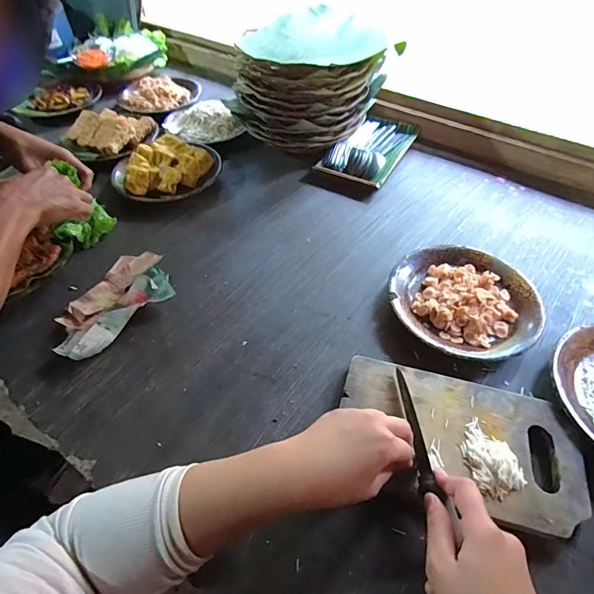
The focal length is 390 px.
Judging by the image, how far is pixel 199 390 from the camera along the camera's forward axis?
1.444 feet

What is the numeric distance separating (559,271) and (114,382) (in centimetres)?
61.5

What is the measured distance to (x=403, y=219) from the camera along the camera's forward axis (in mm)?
632

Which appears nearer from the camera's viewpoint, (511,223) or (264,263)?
(264,263)

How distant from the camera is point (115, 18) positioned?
101.1cm

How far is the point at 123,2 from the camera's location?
98.5cm

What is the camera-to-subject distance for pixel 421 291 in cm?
51.6

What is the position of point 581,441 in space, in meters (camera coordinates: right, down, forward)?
(0.281, 0.143, 0.383)

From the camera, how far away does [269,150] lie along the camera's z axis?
2.505ft

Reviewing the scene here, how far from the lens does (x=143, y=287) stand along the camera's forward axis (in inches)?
20.01

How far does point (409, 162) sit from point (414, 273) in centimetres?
30.5

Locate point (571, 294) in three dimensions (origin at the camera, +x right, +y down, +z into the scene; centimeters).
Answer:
(37.6, -0.4, 53.1)

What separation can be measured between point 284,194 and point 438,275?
1.000 feet

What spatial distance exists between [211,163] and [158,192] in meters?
0.113

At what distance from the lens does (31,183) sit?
488 millimetres

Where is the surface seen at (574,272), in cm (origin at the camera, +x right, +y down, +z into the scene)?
(40.0, -3.6, 55.8)

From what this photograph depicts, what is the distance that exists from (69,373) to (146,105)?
661 millimetres

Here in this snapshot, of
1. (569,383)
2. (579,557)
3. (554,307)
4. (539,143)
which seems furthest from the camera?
(539,143)

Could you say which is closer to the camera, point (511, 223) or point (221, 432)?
point (221, 432)

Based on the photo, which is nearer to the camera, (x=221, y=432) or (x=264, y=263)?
(x=221, y=432)

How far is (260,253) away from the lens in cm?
57.6

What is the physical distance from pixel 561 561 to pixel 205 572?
0.309 metres

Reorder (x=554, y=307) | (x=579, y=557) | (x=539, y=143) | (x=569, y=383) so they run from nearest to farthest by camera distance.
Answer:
(x=579, y=557) < (x=569, y=383) < (x=554, y=307) < (x=539, y=143)
